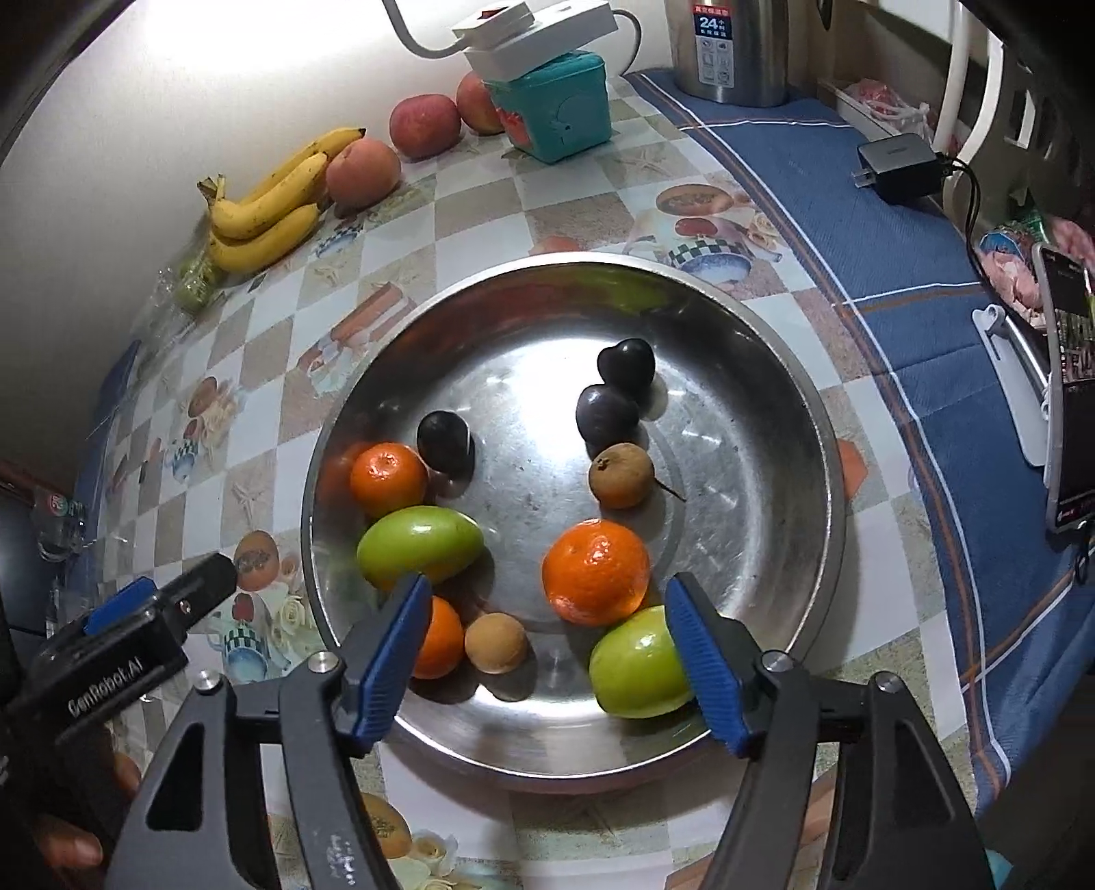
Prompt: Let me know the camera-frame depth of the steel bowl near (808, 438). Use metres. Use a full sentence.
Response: The estimated depth of the steel bowl near (808, 438) from the camera is 0.139 m.

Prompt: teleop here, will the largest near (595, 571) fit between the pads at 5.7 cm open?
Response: Yes.

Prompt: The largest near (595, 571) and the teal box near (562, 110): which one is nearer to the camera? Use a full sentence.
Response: Comparing how far the largest near (595, 571) and the teal box near (562, 110) are from the camera, the nearer is the largest.

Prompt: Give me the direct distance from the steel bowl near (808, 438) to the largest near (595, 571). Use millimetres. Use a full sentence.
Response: A straight line from the steel bowl near (808, 438) to the largest near (595, 571) would be 97 mm long.

